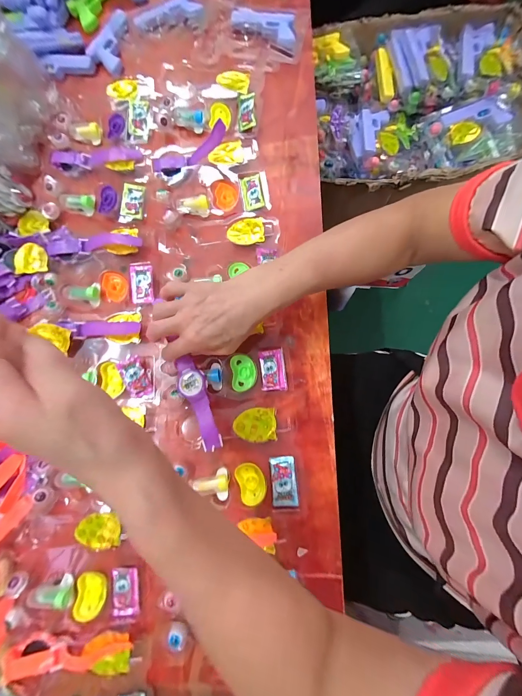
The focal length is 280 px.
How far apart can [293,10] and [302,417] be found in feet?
2.167

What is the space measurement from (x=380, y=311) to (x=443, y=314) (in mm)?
170

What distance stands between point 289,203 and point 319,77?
38.4 centimetres

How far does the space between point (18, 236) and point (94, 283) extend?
130 mm

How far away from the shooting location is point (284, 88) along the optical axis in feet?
1.470

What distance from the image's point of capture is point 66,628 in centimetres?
31.7

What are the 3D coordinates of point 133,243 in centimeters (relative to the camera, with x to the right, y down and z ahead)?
(-18.3, -15.0, 40.0)

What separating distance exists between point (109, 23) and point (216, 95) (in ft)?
0.884

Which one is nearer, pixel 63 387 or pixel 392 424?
pixel 63 387

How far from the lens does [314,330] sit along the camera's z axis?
15.12 inches

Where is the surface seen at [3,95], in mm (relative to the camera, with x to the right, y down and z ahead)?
(-388, -380, 420)

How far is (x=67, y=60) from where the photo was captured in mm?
475

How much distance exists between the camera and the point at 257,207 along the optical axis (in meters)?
0.408

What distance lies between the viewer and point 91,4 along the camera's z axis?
0.497m

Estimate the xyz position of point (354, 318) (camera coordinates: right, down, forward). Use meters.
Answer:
(0.278, -0.087, 0.834)

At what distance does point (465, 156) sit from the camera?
55.4 centimetres

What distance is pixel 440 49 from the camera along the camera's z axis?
1.781ft

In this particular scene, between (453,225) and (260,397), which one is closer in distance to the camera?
(453,225)

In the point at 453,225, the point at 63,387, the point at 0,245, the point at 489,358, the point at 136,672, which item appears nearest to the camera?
the point at 63,387

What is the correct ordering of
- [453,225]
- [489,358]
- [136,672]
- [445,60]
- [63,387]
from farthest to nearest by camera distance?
[445,60]
[136,672]
[453,225]
[489,358]
[63,387]

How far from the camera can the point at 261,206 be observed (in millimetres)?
407

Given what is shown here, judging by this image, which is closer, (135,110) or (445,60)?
(135,110)

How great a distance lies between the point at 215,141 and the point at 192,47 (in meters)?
0.228
